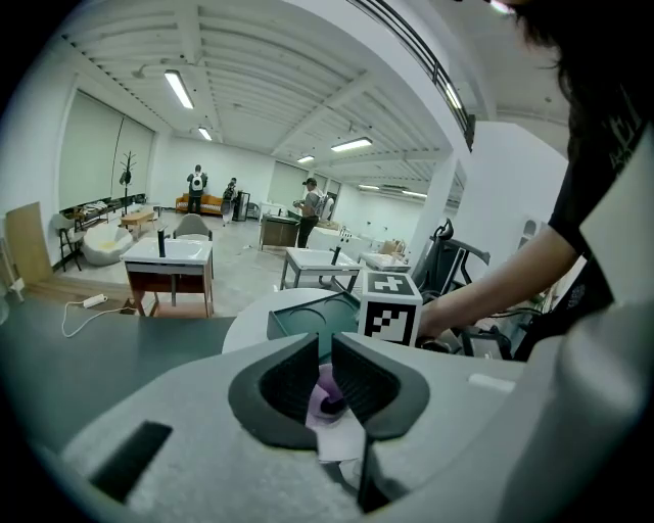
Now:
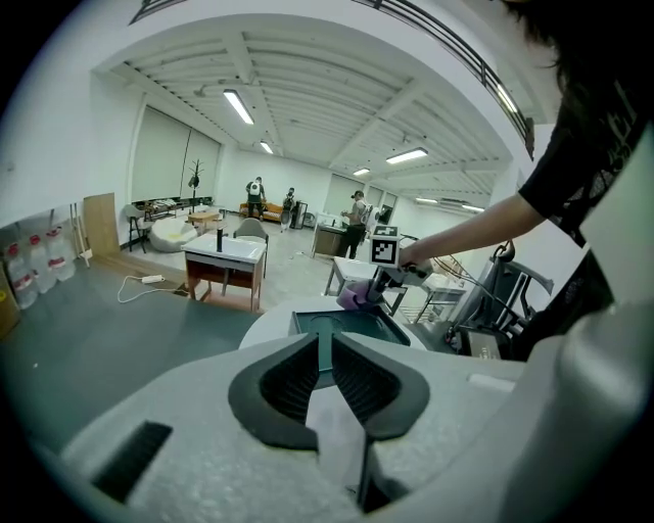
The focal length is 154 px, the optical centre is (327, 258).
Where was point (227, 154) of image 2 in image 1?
[161, 143]
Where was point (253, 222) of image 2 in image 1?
[194, 218]
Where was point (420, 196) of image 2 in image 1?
[363, 183]
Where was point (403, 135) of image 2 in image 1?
[349, 124]
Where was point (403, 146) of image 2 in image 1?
[348, 135]
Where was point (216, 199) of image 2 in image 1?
[149, 196]
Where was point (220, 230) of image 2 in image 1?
[161, 232]
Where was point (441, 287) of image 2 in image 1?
[388, 266]
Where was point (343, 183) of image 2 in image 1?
[287, 170]
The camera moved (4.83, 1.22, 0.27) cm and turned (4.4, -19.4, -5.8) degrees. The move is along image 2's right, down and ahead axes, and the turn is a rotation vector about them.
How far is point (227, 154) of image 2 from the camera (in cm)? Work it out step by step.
Same point in image 1: (161, 143)
Lens distortion: too large to triangulate
Depth by eye ≈ 426.7 cm
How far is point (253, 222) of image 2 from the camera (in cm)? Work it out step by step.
Same point in image 1: (194, 218)
Lens distortion: too large to triangulate
Depth by eye ≈ 218.9 cm
